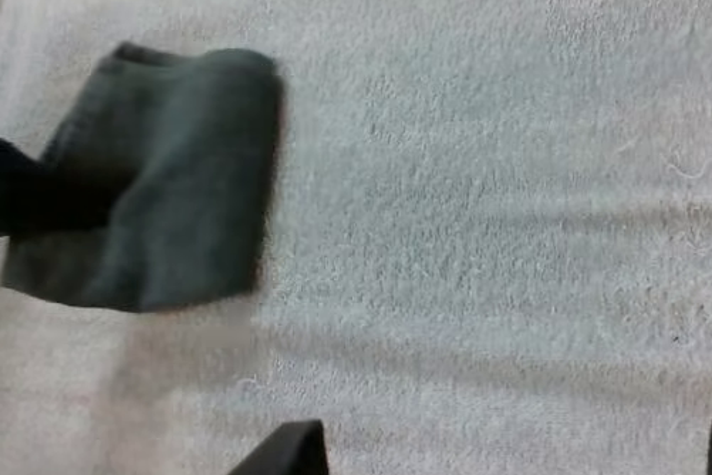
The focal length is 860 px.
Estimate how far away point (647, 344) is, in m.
0.344
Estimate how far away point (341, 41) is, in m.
0.487
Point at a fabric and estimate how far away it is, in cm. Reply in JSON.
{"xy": [168, 134], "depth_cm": 51.3}
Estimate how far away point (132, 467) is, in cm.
51.6
